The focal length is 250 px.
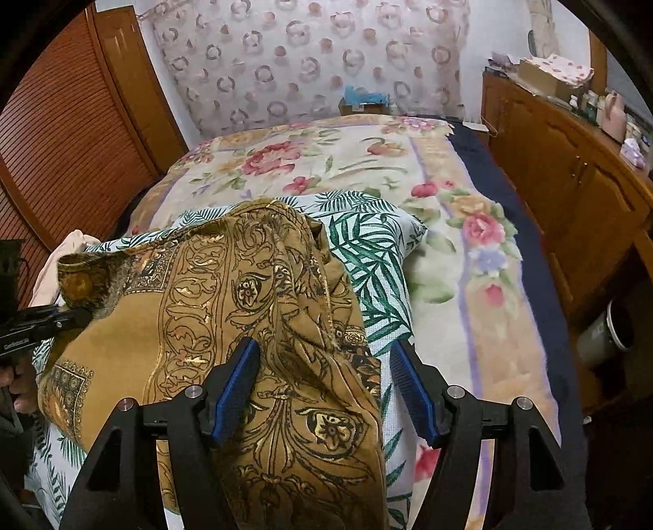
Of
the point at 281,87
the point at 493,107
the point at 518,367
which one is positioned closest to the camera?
the point at 518,367

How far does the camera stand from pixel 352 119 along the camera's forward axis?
1055 millimetres

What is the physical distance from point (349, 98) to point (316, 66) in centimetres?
33.6

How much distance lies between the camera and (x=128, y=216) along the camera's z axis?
2.748ft

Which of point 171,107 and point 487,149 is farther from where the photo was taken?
point 171,107

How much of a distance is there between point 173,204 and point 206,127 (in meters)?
1.31

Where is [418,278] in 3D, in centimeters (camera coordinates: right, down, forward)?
(19.8, 0.2, 50.8)

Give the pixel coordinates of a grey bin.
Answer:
(607, 338)

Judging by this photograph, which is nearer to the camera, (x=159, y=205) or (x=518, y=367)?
(x=518, y=367)

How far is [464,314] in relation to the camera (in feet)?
1.47

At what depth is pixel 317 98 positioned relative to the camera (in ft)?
4.86

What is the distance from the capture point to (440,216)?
597 mm

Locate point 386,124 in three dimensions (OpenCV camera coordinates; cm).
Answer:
(27.9, -68.9, 97.3)

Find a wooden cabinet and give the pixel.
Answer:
[571,179]

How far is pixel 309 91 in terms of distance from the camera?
4.723ft

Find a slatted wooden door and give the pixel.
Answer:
[61, 122]

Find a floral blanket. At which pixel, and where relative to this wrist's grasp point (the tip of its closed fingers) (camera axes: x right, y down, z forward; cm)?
[326,163], offset (0.7, -43.9, 70.6)

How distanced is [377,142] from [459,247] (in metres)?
0.58

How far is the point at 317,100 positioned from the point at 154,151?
3.765 feet

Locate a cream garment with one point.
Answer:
[50, 275]

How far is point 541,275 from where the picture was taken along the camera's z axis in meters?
0.46

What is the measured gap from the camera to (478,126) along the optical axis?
1.31 m
